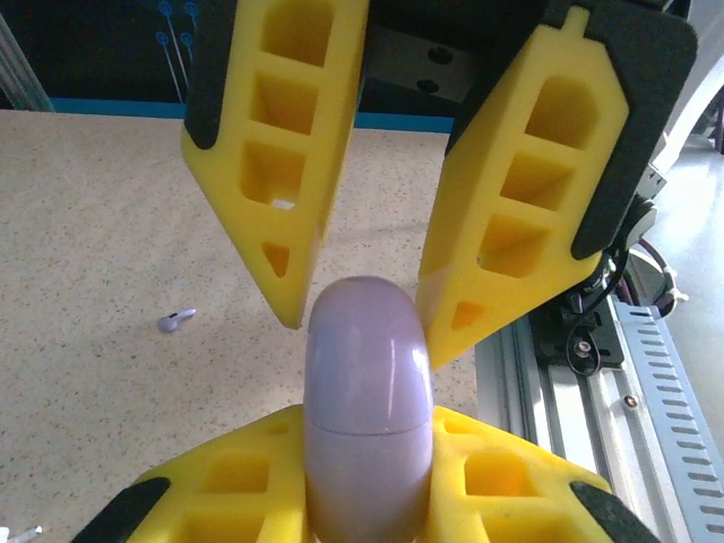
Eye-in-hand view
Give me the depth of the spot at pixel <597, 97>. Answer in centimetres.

7.1 centimetres

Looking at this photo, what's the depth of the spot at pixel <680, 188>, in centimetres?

52.5 centimetres

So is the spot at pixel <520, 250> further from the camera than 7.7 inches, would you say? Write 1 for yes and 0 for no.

0

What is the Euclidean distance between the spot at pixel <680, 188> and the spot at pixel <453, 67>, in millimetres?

547 millimetres

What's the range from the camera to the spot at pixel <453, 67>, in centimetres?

11.6 centimetres

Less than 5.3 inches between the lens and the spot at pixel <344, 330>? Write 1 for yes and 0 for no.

1

